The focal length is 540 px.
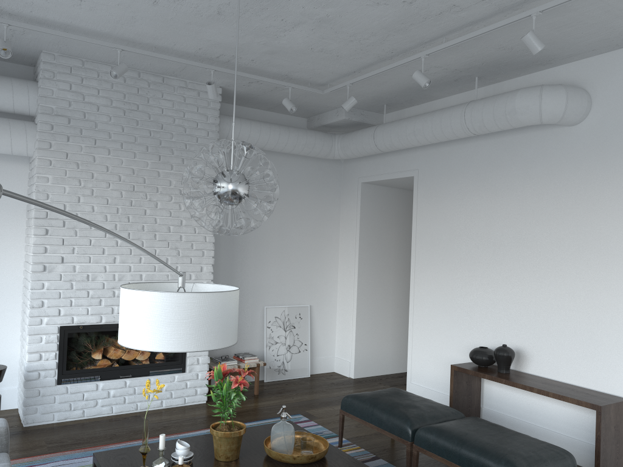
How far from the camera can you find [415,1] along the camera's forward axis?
3451 mm

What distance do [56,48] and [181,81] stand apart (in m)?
1.14

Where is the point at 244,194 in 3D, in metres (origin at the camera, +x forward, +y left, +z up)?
(3.03, 0.38, 0.22)

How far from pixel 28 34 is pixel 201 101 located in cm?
161

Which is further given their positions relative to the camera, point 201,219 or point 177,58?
point 177,58

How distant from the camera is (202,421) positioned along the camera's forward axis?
4888 mm

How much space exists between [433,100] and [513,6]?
227 cm

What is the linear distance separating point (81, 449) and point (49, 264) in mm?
1575

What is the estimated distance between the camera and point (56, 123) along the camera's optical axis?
4.70 meters

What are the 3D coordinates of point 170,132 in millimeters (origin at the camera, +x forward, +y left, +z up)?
(5247, 1370, 985)

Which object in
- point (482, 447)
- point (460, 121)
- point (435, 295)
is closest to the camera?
point (482, 447)

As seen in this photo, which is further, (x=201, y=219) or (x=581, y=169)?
(x=581, y=169)

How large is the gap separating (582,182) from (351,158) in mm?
2772

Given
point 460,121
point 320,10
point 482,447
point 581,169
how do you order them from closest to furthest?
point 482,447, point 320,10, point 581,169, point 460,121

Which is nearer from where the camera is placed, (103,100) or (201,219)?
(201,219)

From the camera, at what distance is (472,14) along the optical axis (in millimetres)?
3615

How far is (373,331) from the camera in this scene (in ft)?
22.5

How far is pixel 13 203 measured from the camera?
16.5 ft

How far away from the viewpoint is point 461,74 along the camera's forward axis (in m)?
4.85

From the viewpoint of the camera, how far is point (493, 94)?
5081 mm

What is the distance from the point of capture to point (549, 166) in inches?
180

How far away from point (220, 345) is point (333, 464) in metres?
1.55

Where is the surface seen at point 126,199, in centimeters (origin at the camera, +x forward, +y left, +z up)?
(502, 172, 32)
